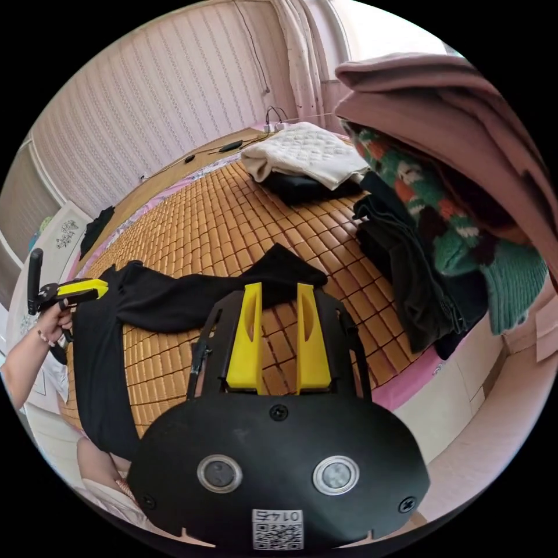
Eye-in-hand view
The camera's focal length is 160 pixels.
In terms of distance from the camera, does point (234, 268) exceed point (147, 201)?
Options: No | Yes
=> No
From the camera, how far is point (347, 177)?
Options: 737 mm | 1191 mm | 282 mm | 456 mm
=> 282 mm
Order point (163, 268) and point (371, 310) by distance to the camera: which is closest?
Options: point (371, 310) | point (163, 268)
=> point (371, 310)
How far back from the lens is point (253, 160)?
Options: 209 mm | 358 mm
=> 358 mm
